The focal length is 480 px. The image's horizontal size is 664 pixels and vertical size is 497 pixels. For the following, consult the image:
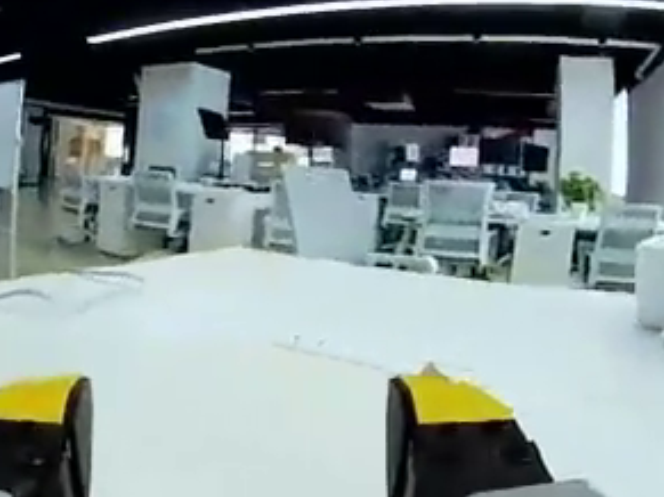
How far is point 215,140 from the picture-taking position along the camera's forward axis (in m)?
4.702

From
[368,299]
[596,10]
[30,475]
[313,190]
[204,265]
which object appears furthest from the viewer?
[596,10]

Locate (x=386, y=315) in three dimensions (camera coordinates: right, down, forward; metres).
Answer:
(0.092, 0.112, 0.786)

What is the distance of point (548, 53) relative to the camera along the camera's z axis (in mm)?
5045

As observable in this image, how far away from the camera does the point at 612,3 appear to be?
333.2cm

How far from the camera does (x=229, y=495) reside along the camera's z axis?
0.952 feet

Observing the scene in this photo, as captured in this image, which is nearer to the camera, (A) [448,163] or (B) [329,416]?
(B) [329,416]

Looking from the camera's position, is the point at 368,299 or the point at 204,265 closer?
the point at 368,299

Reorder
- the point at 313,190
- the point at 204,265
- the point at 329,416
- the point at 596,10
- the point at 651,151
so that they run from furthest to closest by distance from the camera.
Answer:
the point at 651,151
the point at 596,10
the point at 313,190
the point at 204,265
the point at 329,416

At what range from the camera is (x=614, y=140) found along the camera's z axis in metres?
4.981

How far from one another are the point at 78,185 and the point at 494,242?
4.012 metres

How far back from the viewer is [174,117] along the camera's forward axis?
4.635 meters

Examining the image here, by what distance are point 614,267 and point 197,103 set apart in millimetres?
4146

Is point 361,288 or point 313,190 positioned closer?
point 361,288

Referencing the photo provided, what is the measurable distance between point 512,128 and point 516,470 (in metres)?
5.652

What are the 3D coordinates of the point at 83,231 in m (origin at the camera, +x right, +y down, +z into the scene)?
(-2.639, -0.118, 4.634)

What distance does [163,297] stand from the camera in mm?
757

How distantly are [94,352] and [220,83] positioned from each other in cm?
483.2

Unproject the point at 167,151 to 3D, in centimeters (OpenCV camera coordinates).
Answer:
(-169.9, -99.2, 468.2)

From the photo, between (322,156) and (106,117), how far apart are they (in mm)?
2353

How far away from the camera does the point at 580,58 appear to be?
16.278 ft

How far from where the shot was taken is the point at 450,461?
81 millimetres

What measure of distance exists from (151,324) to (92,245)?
452.0cm
